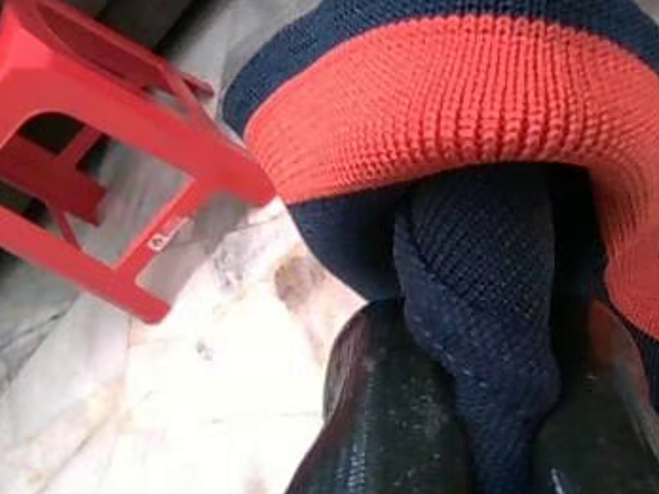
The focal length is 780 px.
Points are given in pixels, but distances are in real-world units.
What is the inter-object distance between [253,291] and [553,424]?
44.13 inches

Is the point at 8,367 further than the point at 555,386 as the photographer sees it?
Yes

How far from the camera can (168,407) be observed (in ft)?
3.90

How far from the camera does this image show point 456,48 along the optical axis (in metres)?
0.06

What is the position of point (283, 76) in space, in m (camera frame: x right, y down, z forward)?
(-0.004, -0.016, 0.074)

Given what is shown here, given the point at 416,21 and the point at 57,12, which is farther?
the point at 57,12

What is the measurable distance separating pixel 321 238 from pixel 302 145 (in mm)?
13

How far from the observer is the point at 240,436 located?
1.09m

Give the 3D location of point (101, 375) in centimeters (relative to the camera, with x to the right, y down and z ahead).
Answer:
(-37.0, 21.2, 130.0)

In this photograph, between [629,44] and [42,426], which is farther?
[42,426]

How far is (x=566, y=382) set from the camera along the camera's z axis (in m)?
0.07

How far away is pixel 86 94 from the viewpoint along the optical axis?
1.05 m

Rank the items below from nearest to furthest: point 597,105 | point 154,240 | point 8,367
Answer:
1. point 597,105
2. point 154,240
3. point 8,367

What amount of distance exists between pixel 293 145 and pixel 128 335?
127.3 centimetres

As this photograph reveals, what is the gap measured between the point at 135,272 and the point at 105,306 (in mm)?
191

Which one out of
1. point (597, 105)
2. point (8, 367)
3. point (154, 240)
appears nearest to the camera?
point (597, 105)

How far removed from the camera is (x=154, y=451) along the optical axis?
1175mm

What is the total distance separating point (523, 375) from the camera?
62 millimetres

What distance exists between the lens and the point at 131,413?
1.23m

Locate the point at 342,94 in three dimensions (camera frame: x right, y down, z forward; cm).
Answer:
(0.1, -1.3, 6.9)

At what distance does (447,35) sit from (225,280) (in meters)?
1.17

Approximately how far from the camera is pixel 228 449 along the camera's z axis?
43.14 inches
